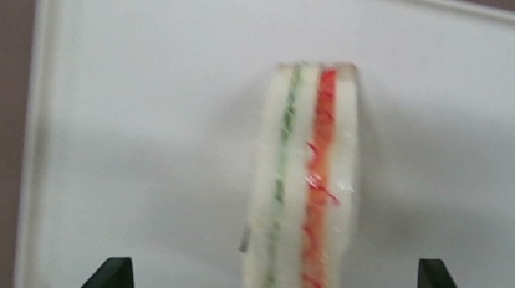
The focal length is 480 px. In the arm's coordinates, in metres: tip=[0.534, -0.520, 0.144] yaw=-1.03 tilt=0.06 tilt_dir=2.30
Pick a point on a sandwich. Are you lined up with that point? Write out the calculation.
Sandwich: at (302, 210)
Where the gripper would land: (297, 194)
Error right in the picture ≈ 0.003 m
Error up in the picture ≈ -0.007 m
Picture right, in the arm's axes = (cos(yaw), sin(yaw)) = (cos(-1.03), sin(-1.03)) = (0.515, -0.857)
Picture up, in the arm's axes = (-sin(yaw), cos(yaw)) = (0.857, 0.515)
Move = error right × picture right + error up × picture up = 0.003 × (0.515, -0.857) + (-0.007) × (0.857, 0.515) = (-0.004, -0.006) m
Goal = tip + move = (0.534, -0.520) + (-0.004, -0.006) = (0.530, -0.526) m
Distance to move = √((-0.004)² + (-0.006)²) = 0.007 m
Lined up (within 0.02 m)? 0.007 < 0.02, so yes
